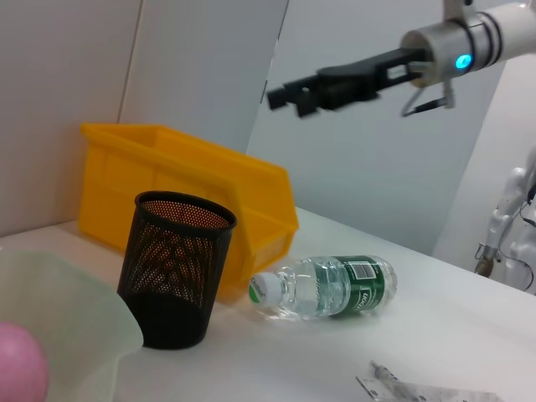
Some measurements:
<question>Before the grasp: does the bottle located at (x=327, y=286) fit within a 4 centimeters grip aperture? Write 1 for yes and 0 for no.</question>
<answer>0</answer>
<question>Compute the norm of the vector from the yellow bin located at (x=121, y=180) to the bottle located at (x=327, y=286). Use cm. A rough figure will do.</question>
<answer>23 centimeters</answer>
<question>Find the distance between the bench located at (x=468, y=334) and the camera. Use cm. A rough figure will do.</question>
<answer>59 centimeters</answer>
